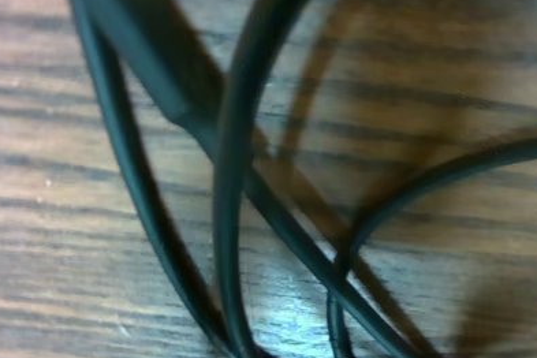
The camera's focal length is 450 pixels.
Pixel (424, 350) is 0.0 centimeters above the table.
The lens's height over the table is 7.8 centimeters.
